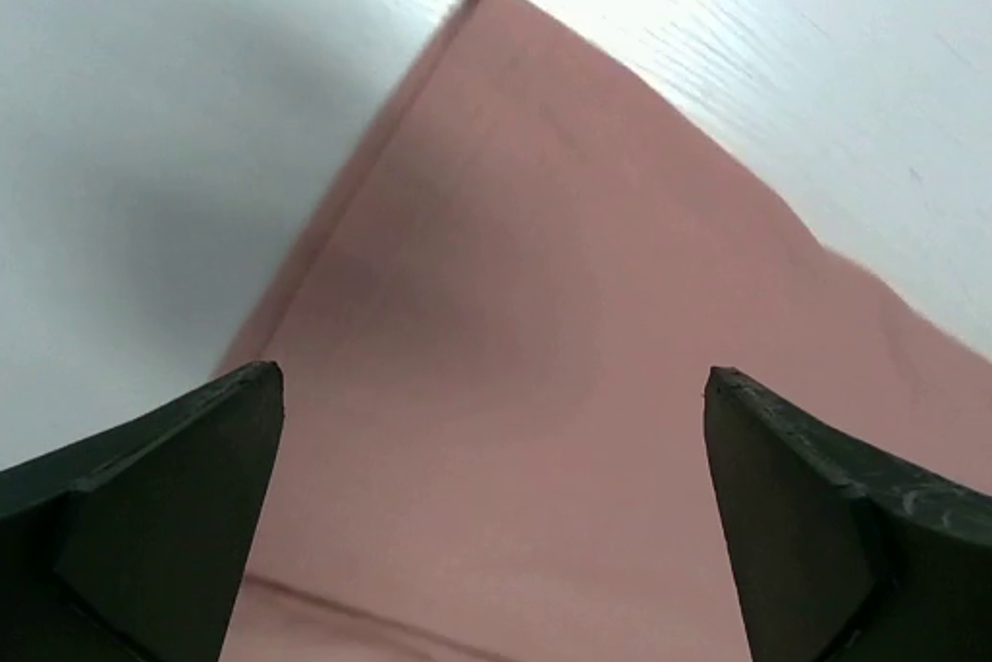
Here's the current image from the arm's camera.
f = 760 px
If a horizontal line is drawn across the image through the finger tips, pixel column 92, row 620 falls below it.
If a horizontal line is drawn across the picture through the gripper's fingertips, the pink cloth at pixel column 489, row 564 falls below it.
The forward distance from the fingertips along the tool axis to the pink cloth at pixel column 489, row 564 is 0.03 m.
